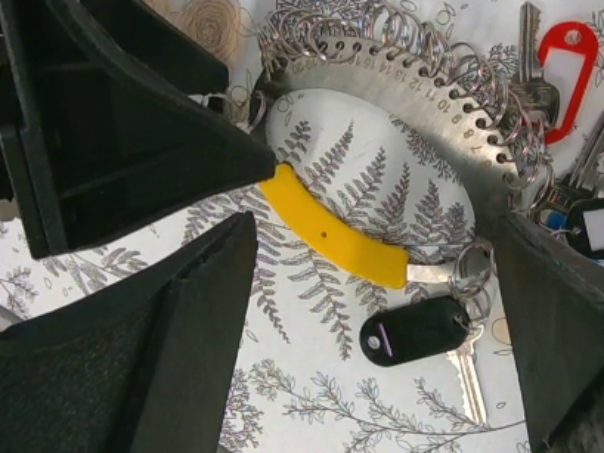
Jaw opening for the black tag at (427, 328)? Answer in centimetres. Answer: 2.1
How much is the distance from the red tag at (569, 47) to the black tag at (427, 328)? Answer in centimetres. Answer: 12.5
What's the camera's distance to the red tag at (569, 47)? Answer in centimetres. Answer: 22.4
